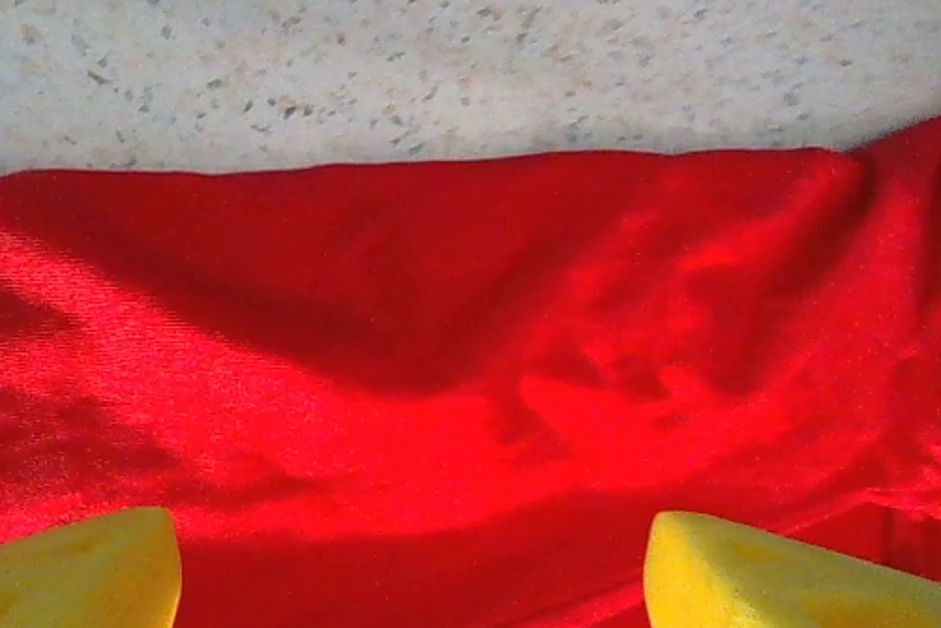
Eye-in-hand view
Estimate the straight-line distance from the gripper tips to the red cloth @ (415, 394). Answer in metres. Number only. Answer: 0.061
